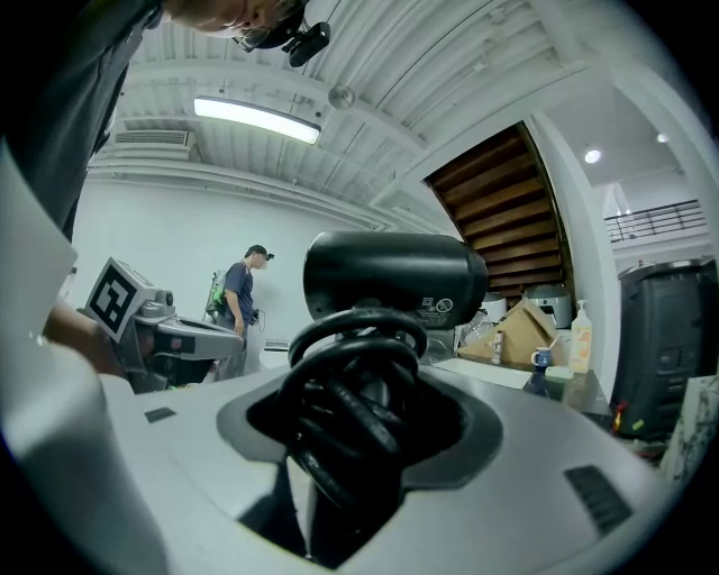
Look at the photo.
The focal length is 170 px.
I want the one farther from the camera, the surface at (289, 229) or the surface at (233, 259).

It would be the surface at (289, 229).

I want the one farther from the camera, the surface at (387, 154) or the surface at (280, 194).

It would be the surface at (280, 194).

I want the one farther from the camera, the surface at (316, 157) or the surface at (262, 226).

It would be the surface at (262, 226).

What's the depth to the surface at (225, 152)? [feet]

5.0 feet.

